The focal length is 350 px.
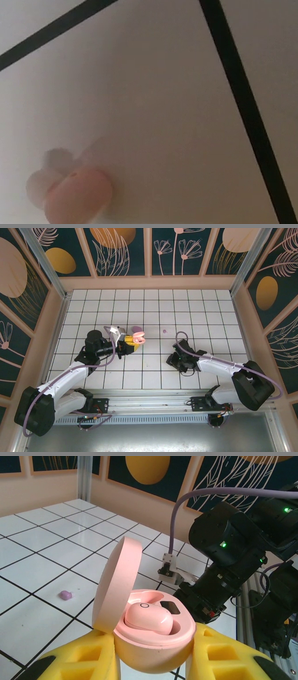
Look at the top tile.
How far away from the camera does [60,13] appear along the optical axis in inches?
3.61

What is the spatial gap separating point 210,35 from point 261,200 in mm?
40

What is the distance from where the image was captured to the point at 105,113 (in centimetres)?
9.4

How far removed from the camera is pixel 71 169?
10.2 cm

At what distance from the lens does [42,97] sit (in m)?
0.100

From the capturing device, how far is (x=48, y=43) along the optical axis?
0.095 metres

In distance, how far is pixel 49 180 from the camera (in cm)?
10.6

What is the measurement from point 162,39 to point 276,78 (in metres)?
0.026

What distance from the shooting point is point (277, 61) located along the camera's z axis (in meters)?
0.076

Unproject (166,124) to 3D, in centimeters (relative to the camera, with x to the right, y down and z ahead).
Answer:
(0.4, 0.3, 8.8)

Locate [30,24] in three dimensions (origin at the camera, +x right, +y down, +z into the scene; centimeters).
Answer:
(-3.2, -2.4, 9.6)

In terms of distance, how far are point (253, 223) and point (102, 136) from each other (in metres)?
0.045

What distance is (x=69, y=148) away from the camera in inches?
3.96

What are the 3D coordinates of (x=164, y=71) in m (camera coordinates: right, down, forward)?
(0.004, -0.009, 0.085)

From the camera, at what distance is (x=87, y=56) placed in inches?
3.60

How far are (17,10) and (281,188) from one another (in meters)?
0.082

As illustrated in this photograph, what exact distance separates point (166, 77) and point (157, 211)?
37 millimetres

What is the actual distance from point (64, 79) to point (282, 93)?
0.054 meters
